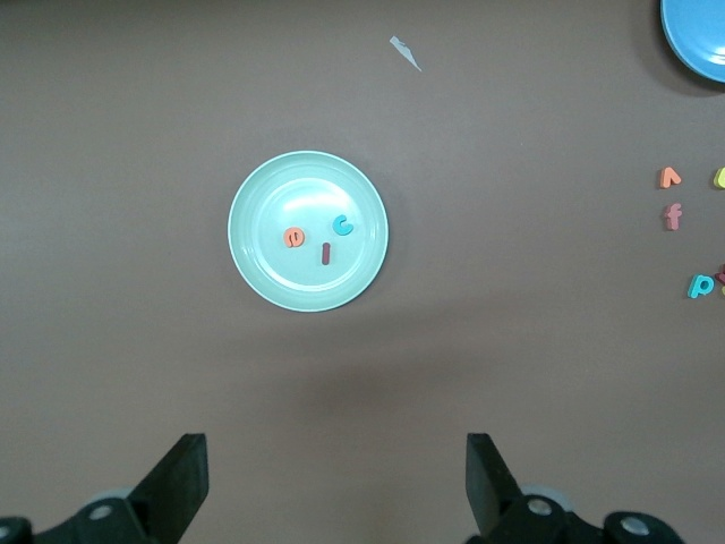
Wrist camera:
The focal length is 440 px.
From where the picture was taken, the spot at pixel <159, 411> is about 590 millimeters away.
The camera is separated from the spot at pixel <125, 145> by 553 millimeters.
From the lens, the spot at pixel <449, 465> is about 596 millimeters away.
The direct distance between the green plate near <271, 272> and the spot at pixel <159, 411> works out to 247 millimeters.
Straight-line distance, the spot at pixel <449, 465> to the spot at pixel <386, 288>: 258 millimeters.
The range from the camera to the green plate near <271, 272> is 563 millimeters.
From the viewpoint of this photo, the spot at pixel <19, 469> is 599 millimeters away.
